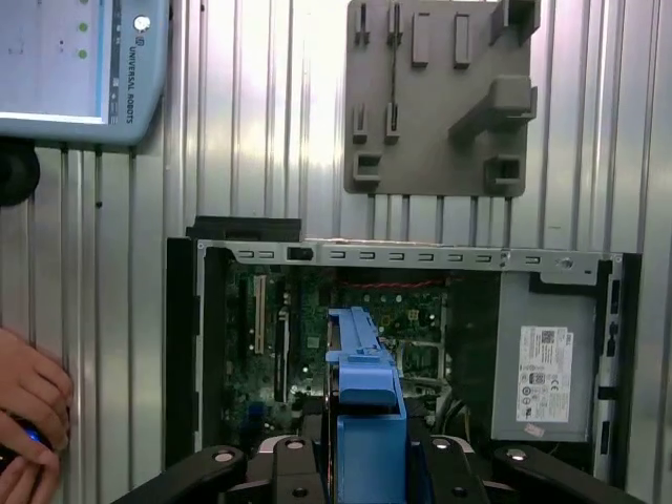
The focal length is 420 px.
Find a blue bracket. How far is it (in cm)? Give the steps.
Position in the image: (372, 431)
Edge pixels: (345, 408), (404, 403)
Apparent size = √((404 − 345)² + (408 − 403)²) = 59 px
Actual size ≈ 1.9 cm
Distance from the camera = focal length × actual size ÷ apparent size = 420 × 1.9 ÷ 59 = 13.5 cm
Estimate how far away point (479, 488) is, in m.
0.092
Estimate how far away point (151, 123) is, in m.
0.481
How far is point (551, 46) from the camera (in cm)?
47.7
